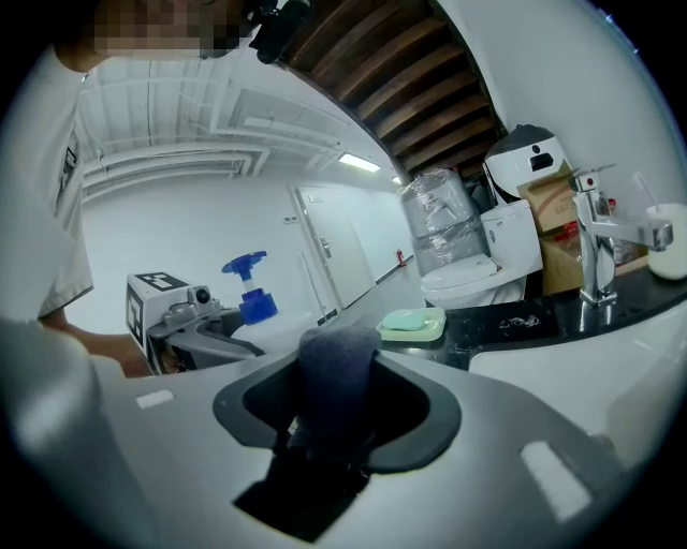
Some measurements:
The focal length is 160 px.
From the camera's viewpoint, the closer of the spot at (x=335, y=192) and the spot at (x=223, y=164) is the spot at (x=223, y=164).
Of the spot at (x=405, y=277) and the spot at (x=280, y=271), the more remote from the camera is the spot at (x=405, y=277).
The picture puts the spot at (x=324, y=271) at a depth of 2.27 m.
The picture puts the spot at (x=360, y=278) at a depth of 2.70 m.
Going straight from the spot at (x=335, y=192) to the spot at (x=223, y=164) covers 1.85 m.
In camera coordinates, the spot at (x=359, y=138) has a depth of 2.26 m.
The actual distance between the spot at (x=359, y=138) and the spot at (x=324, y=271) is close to 2.27 m.
